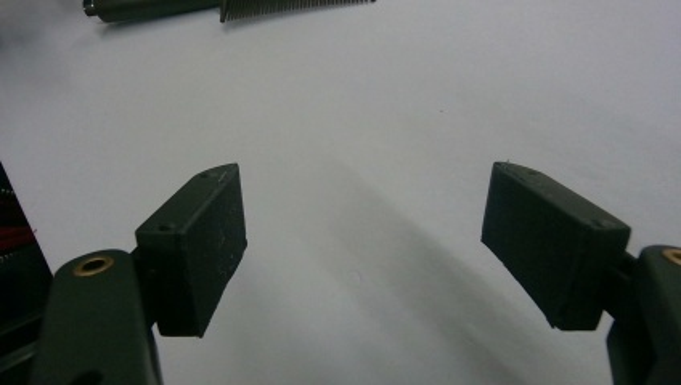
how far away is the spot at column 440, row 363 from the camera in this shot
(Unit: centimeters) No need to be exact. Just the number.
12

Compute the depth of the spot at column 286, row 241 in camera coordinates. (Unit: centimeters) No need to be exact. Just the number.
15

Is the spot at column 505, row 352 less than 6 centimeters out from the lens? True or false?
false

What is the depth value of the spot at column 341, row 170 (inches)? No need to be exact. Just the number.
6

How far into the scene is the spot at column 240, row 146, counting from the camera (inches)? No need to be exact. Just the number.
7

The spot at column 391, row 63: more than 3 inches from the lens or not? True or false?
true

